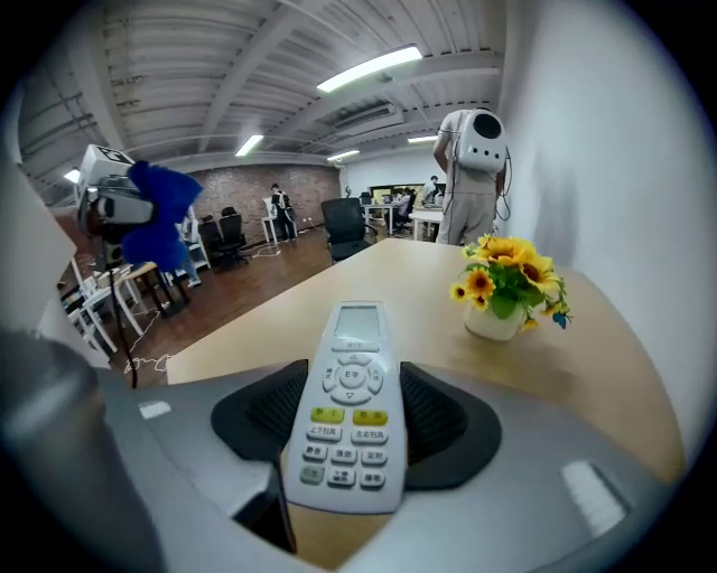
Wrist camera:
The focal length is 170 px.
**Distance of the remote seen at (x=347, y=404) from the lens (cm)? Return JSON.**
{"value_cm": 7.2}

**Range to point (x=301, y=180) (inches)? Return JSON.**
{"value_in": 183.2}

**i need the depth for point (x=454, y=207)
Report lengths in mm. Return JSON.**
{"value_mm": 1070}

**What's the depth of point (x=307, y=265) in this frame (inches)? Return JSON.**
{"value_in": 100.8}

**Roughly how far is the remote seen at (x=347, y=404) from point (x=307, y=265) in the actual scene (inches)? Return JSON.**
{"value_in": 103.4}

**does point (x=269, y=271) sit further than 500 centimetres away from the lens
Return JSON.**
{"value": false}

